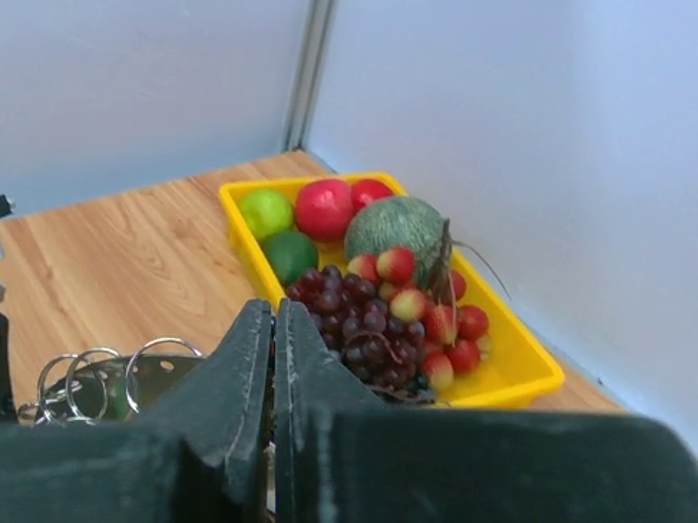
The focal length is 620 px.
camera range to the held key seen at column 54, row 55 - No held key visible
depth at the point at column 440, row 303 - 64.7 centimeters
